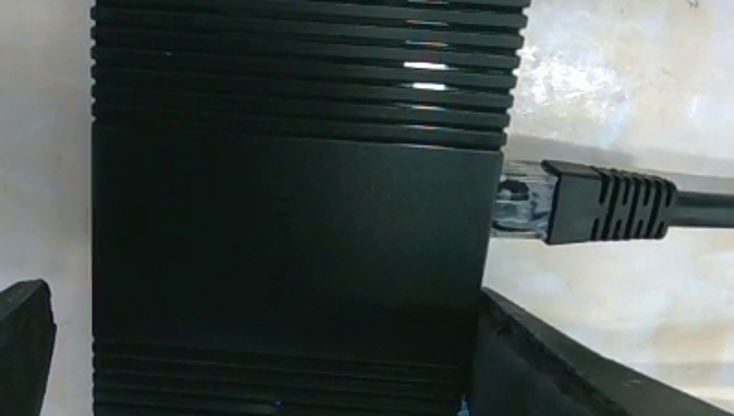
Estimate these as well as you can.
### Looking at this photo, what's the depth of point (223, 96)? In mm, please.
119 mm

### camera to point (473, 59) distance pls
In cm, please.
12 cm

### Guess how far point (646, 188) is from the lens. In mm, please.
145 mm

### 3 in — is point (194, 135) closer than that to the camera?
no

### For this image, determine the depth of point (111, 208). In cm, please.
12 cm

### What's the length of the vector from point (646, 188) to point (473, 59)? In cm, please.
4 cm

